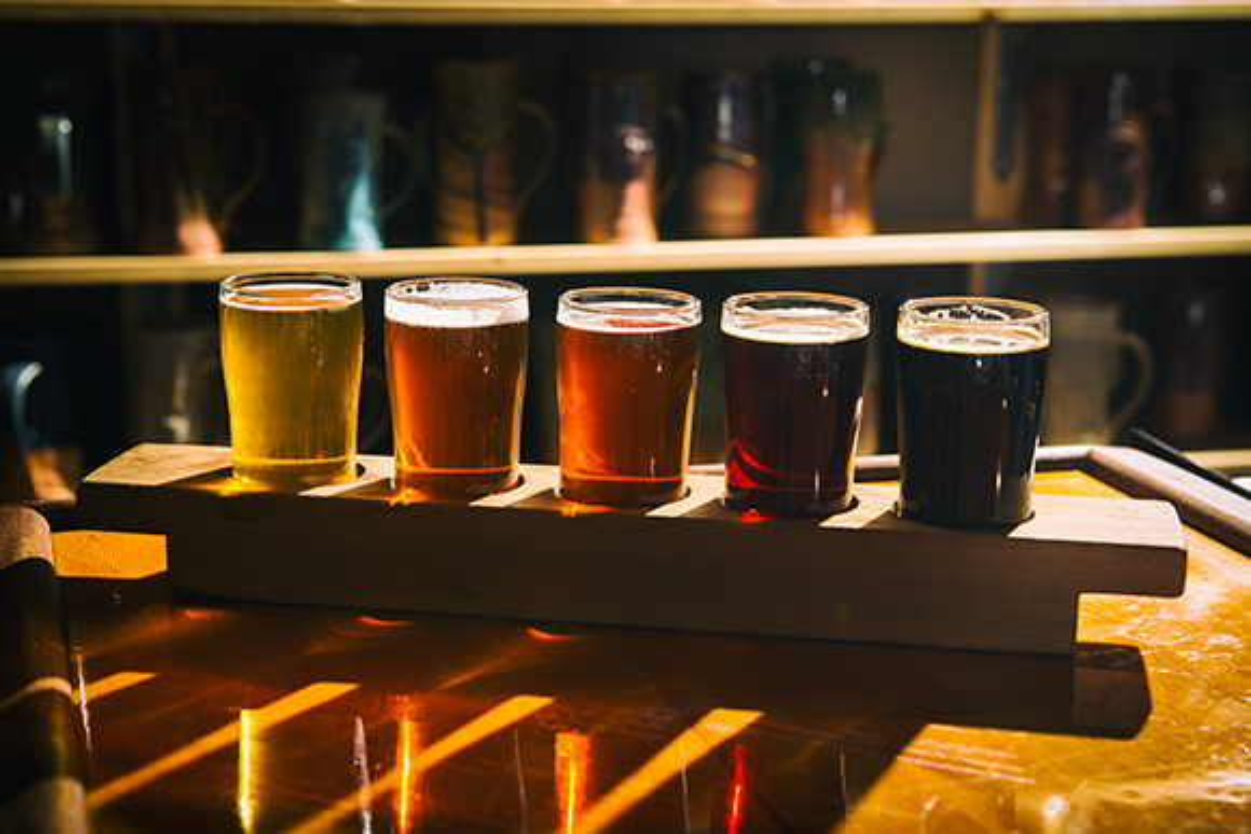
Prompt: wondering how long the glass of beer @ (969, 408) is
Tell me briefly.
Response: 8.8 centimetres.

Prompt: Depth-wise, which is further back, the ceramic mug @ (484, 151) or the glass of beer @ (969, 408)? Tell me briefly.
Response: Probably the ceramic mug.

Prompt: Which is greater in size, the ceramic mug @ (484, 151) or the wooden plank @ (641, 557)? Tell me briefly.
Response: The wooden plank is bigger.

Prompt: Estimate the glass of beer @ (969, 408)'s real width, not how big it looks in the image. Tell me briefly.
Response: I'd say 5.4 centimetres.

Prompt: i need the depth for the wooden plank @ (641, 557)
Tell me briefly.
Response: Depth: 83.4 centimetres.

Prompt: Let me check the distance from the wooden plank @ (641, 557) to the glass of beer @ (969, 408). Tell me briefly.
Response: 14.1 centimetres

